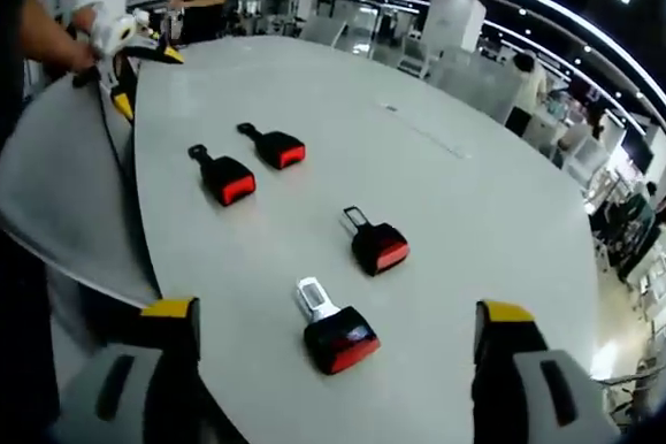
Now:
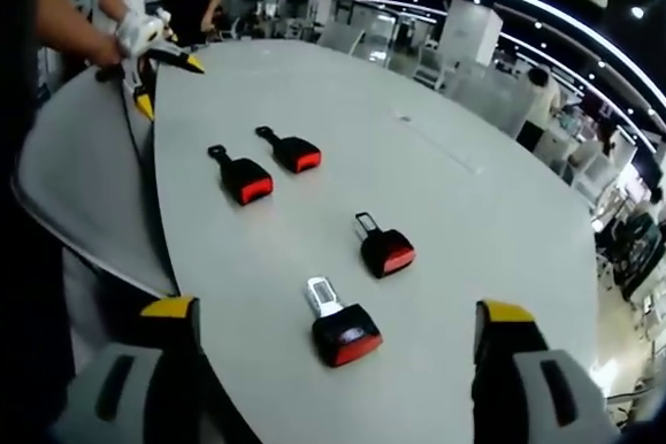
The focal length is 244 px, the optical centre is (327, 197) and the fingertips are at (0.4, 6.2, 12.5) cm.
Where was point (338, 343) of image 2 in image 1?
[333, 349]
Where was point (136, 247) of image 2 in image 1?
[116, 257]
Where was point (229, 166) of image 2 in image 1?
[210, 165]
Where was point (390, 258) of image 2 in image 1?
[383, 254]
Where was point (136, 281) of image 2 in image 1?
[115, 292]
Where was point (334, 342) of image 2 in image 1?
[328, 348]
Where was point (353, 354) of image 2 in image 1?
[349, 360]
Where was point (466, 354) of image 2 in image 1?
[465, 353]
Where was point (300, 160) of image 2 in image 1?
[284, 155]
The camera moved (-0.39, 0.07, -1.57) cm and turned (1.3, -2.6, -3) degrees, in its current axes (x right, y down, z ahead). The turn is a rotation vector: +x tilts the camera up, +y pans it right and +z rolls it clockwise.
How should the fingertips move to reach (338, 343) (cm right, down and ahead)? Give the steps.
In image 1: (333, 349)
Lens distortion: too large to triangulate
Depth ~ 17.0 cm
Right of the camera ~ 0.9 cm
Down from the camera ~ 11.7 cm
From the fingertips = (right, down, depth) - fingertips = (0.9, 11.7, 17.0) - (0.4, 6.2, 12.5) = (0.5, 5.5, 4.5) cm
Between the fingers? no
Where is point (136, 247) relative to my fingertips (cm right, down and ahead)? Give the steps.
In image 1: (116, 257)
Lens distortion: too large to triangulate
Depth ~ 20.1 cm
Right of the camera ~ -20.8 cm
Down from the camera ~ 5.5 cm
From the fingertips = (right, down, depth) - fingertips = (-20.8, 5.5, 20.1) - (0.4, 6.2, 12.5) = (-21.2, -0.7, 7.6) cm
Between the fingers? no
